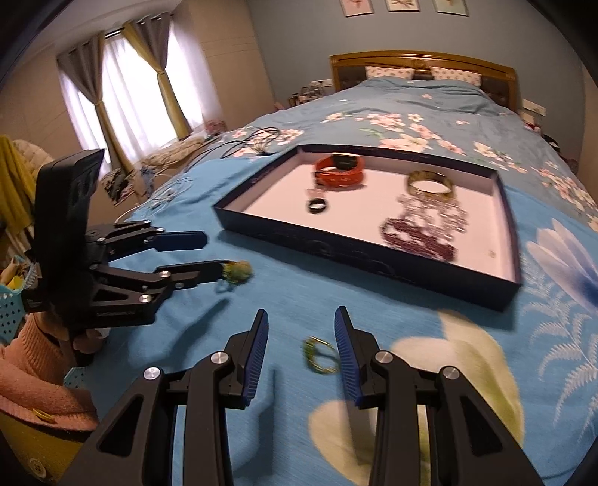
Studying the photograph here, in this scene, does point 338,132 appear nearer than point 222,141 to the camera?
Yes

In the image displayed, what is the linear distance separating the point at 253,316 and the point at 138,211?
0.416 metres

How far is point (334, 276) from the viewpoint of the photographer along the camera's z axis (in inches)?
6.99

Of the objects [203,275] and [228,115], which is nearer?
[203,275]

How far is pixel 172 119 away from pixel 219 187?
2416mm

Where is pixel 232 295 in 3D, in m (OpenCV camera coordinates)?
(-0.057, 0.031, 0.186)

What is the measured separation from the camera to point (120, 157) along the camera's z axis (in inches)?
61.12

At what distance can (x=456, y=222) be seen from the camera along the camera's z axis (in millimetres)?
184

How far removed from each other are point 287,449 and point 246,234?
20.1 centimetres

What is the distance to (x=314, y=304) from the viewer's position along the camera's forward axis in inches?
6.42

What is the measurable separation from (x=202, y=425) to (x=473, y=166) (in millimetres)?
329

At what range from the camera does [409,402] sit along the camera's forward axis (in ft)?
0.176

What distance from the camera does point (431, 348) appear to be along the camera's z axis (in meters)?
0.118

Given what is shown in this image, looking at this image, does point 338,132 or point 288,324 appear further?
point 338,132

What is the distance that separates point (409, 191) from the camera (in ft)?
0.762

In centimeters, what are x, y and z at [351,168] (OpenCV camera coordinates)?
(6.9, -12.3, 28.9)

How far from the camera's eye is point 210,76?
1703mm
